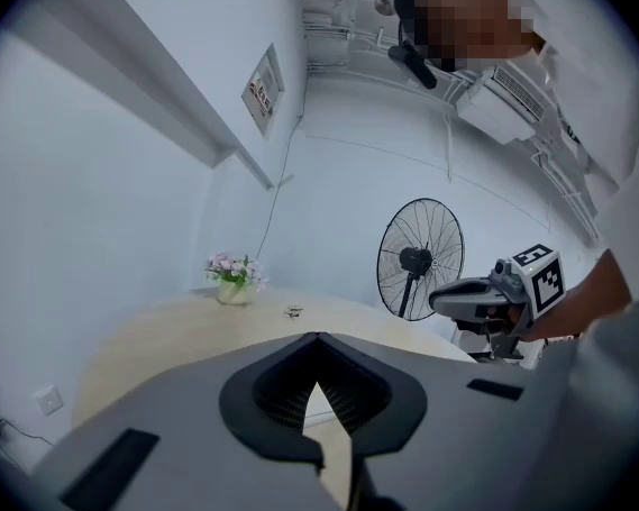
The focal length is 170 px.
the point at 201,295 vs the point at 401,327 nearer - the point at 201,295
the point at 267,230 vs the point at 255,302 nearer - the point at 255,302
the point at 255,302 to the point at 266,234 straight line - 1.09 meters
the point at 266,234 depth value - 1.58 meters
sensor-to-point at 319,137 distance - 1.54 meters
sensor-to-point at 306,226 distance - 1.58 meters
